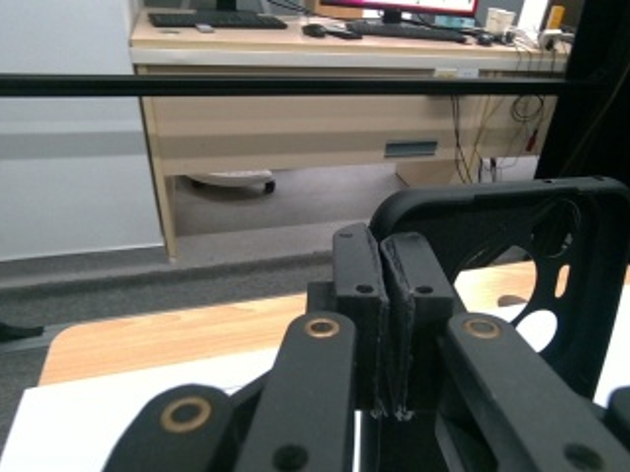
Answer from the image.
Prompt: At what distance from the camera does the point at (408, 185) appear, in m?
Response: The depth is 2.15 meters.

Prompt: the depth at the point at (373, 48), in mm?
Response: About 1353 millimeters.

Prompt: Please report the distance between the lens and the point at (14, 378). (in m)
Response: Roughly 1.14 meters from the viewpoint.

